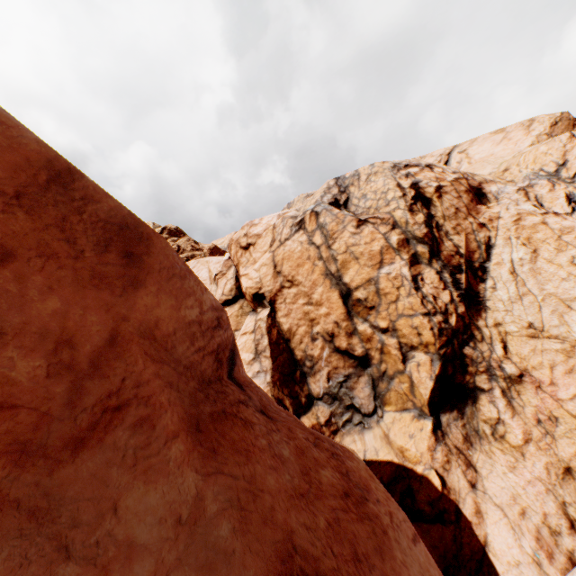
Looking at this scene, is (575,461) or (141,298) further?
(575,461)

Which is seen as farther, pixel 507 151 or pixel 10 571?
pixel 507 151

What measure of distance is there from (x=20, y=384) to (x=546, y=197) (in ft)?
95.8

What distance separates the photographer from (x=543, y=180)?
2211cm

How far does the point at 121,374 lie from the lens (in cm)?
185

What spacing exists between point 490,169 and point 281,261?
2181 cm

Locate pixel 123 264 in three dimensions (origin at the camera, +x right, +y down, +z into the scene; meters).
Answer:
(-1.22, -0.18, 2.14)

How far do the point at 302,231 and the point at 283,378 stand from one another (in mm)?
10495

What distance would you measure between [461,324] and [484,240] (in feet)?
21.9

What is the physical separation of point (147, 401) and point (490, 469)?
60.7ft

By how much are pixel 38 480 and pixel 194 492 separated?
0.85 meters

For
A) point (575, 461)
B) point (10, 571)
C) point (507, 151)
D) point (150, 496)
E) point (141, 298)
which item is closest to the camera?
point (10, 571)

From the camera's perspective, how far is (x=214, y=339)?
298cm

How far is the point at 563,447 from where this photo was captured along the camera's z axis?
45.2 ft

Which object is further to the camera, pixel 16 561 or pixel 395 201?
pixel 395 201

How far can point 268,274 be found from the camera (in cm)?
2183

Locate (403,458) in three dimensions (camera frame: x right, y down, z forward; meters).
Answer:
(6.11, 9.01, 15.22)

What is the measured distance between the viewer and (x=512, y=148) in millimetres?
46875

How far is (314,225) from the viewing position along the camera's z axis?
20.7m

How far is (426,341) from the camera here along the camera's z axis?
16391mm

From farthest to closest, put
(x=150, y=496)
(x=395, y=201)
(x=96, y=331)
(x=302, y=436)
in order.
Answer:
(x=395, y=201) → (x=302, y=436) → (x=96, y=331) → (x=150, y=496)

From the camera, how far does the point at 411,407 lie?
1638 centimetres

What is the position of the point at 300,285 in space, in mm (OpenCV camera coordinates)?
(875, -162, 20734)
